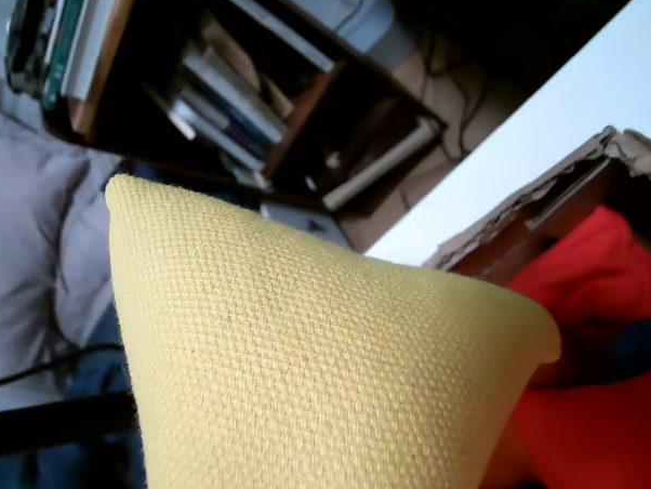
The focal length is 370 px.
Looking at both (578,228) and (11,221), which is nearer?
(578,228)

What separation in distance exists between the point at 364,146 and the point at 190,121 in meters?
0.310

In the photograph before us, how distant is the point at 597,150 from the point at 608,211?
0.125 ft

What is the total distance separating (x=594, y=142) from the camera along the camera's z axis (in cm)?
10.0

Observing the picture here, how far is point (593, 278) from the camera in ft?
0.433

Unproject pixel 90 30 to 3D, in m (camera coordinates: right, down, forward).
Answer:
(-0.259, -0.235, 0.414)

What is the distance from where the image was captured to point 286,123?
0.606 metres

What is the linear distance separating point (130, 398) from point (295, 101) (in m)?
0.497

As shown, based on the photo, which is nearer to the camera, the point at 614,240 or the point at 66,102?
the point at 614,240

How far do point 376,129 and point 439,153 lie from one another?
0.439 ft

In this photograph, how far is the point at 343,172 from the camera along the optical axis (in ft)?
2.381

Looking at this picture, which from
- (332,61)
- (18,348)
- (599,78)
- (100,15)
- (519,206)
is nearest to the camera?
(519,206)

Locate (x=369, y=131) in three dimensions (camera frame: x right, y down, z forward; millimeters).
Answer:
(80, -206, 691)

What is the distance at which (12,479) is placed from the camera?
0.470 meters

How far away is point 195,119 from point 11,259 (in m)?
0.525

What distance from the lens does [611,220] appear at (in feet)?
0.416

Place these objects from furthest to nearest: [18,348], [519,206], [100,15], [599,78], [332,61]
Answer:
1. [18,348]
2. [332,61]
3. [100,15]
4. [599,78]
5. [519,206]

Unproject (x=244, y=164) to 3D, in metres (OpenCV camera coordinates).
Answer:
(-0.137, -0.135, 0.640)

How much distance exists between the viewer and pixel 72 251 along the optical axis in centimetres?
74.1

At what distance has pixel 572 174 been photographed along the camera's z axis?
0.105m

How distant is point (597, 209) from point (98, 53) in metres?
0.505

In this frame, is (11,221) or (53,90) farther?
(11,221)

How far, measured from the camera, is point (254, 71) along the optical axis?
0.539m
